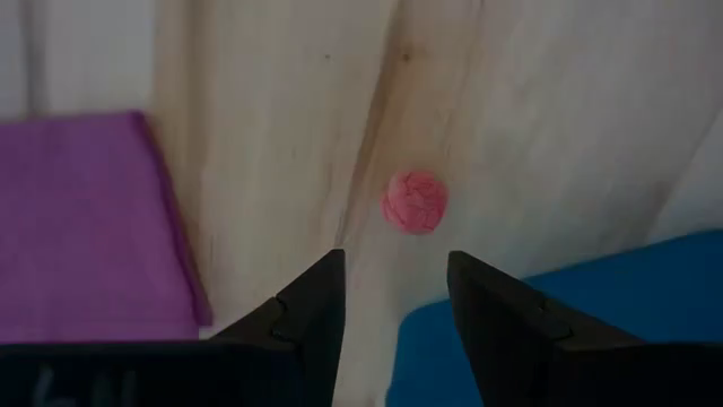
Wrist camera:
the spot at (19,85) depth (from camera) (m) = 0.155
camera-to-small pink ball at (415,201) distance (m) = 0.158
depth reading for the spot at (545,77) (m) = 0.146
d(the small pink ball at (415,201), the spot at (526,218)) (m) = 0.054
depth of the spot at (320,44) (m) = 0.145
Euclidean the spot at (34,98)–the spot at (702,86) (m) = 0.279
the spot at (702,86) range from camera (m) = 0.145
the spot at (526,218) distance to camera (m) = 0.167
